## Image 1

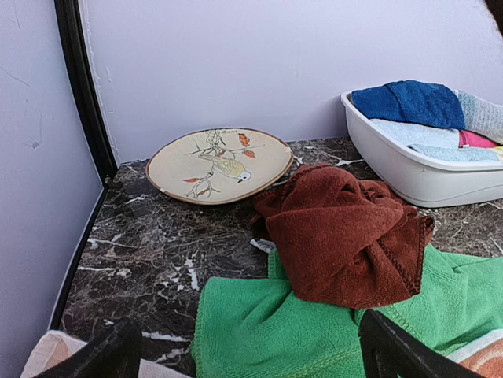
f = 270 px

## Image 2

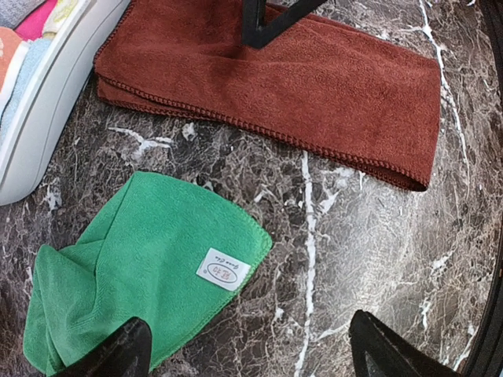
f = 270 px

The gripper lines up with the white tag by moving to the left.
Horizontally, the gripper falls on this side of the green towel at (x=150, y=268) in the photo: right
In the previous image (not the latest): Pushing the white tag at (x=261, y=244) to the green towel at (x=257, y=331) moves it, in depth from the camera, closer
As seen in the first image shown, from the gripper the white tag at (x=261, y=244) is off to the right.
